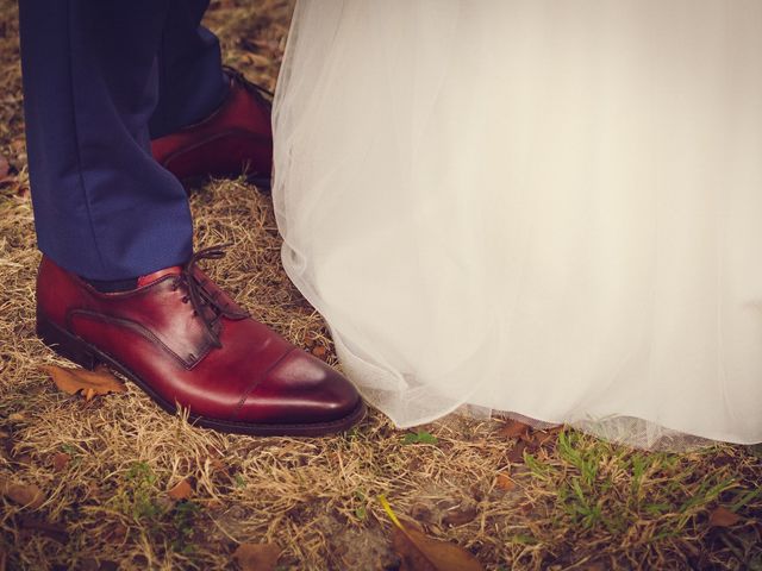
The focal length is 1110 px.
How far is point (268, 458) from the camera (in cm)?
88.5
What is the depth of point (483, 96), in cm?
86.5
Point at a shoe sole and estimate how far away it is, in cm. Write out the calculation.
Position in the image: (99, 357)
Edge pixels: (37, 333), (342, 431)
Size in pixels = sqrt((342 - 37)^2 + (431 - 333)^2) = 320 px
True size ≈ 26.8 cm
Distance from the camera = focal length * true size / size in pixels = 1110 * 26.8 / 320 = 93.0 cm
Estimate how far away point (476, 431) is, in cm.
92.2
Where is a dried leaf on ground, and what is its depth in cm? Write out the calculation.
Position in the image: (85, 381)
Edge pixels: (45, 370), (126, 389)
Size in pixels = sqrt((126 - 45)^2 + (389 - 370)^2) = 83 px
True size ≈ 6.9 cm
Distance from the camera = focal length * true size / size in pixels = 1110 * 6.9 / 83 = 92.3 cm
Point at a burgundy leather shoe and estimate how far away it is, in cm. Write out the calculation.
Position in the image: (194, 352)
Edge pixels: (37, 288), (361, 416)
Size in pixels = sqrt((361 - 37)^2 + (416 - 288)^2) = 348 px
True size ≈ 27.7 cm
Distance from the camera = focal length * true size / size in pixels = 1110 * 27.7 / 348 = 88.4 cm
